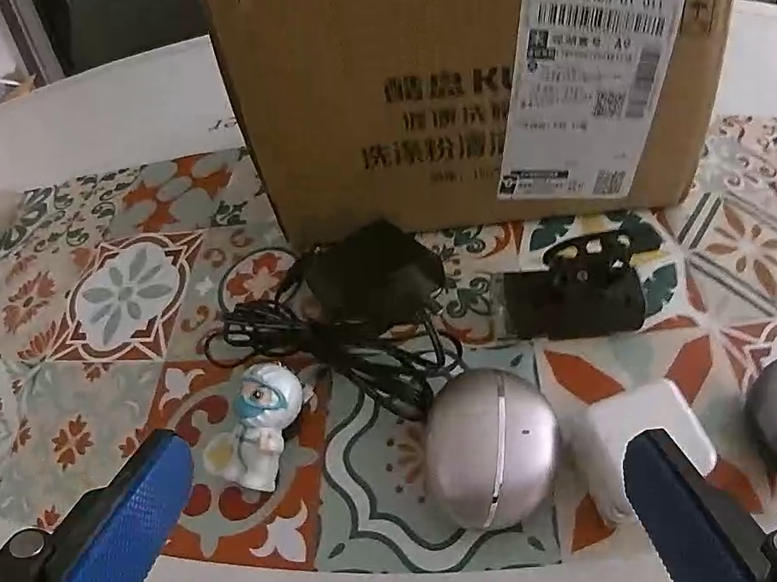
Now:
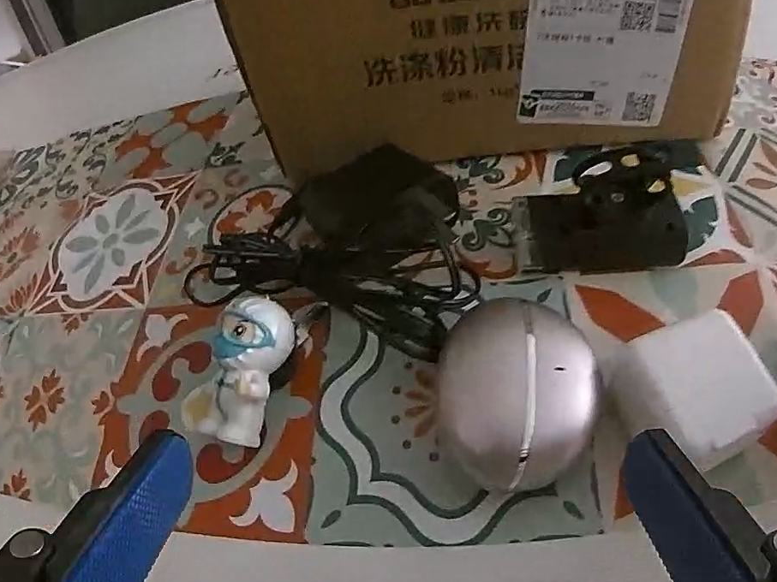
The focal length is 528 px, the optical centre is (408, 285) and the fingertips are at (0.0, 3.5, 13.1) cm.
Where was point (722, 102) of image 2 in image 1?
[687, 173]
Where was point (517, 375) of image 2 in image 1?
[490, 436]
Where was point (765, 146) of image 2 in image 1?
[728, 210]
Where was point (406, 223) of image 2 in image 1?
[398, 298]
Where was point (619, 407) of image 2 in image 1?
[576, 461]
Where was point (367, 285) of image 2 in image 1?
[364, 352]
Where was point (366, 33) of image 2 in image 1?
[363, 123]
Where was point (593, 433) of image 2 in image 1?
[553, 483]
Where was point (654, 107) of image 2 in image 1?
[622, 182]
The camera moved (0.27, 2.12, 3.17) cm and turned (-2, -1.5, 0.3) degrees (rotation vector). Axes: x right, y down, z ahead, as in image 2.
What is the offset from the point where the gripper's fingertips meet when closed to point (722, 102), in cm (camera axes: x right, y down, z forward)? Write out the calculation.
Match in image 1: (687, 173)
Lens distortion: too large to triangulate
Depth ≈ 21.9 cm
Right of the camera ≈ 15.8 cm
Down from the camera ≈ -9.2 cm
From the fingertips = (right, down, depth) - fingertips = (15.8, -9.2, 21.9) - (0.0, 3.5, 13.1) = (15.8, -12.7, 8.8) cm
If I closed now, would that point be between the fingertips? no
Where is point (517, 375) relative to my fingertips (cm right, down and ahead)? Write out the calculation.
Match in image 1: (490, 436)
Lens distortion: too large to triangulate
Depth ≈ 14.7 cm
Right of the camera = (x - centre x) · depth / focal length = (517 - 408) · 14.7 / 528 = 3.0 cm
Down from the camera = (y - centre y) · depth / focal length = (375 - 285) · 14.7 / 528 = 2.5 cm
From the fingertips = (right, down, depth) - fingertips = (3.0, 2.5, 14.7) - (0.0, 3.5, 13.1) = (3.0, -1.0, 1.6) cm
If I closed now, would that point be between the fingertips? no
